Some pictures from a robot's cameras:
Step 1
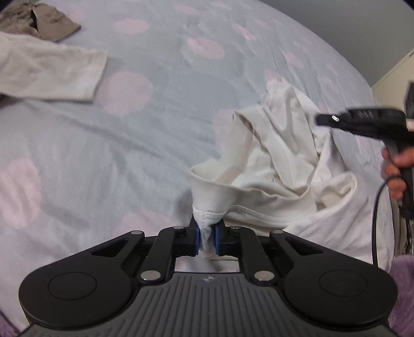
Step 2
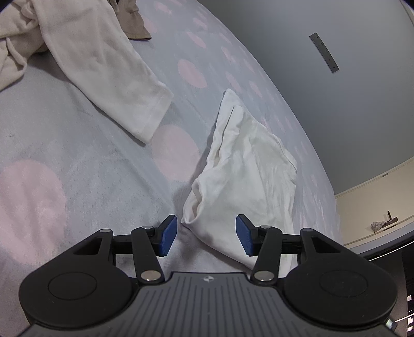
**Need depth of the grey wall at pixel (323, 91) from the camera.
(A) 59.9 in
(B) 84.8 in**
A

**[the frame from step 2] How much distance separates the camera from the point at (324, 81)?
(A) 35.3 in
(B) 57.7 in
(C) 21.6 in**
B

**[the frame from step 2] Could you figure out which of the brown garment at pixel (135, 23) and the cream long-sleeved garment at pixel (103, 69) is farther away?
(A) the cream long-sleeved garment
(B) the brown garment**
B

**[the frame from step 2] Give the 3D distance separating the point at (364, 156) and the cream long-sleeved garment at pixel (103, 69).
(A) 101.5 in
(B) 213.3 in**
A

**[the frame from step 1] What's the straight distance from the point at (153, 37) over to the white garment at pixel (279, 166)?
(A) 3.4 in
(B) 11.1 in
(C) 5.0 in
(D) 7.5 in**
B

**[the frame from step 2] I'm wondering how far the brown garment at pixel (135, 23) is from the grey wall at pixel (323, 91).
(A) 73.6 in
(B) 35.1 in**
A

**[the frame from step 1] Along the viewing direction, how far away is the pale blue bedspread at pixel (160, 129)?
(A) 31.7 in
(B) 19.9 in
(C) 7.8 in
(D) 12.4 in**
C

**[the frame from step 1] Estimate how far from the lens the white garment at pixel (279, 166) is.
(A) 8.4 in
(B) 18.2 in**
A

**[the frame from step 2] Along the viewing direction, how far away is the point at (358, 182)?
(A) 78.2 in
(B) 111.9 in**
A

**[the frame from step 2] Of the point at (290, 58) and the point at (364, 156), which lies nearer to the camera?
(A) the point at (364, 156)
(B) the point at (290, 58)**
B

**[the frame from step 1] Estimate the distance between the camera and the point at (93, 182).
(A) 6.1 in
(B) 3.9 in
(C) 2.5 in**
A

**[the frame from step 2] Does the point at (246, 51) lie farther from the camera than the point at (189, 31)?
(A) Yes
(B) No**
A

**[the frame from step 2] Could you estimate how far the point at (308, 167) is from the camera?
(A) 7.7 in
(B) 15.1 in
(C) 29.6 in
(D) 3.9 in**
C

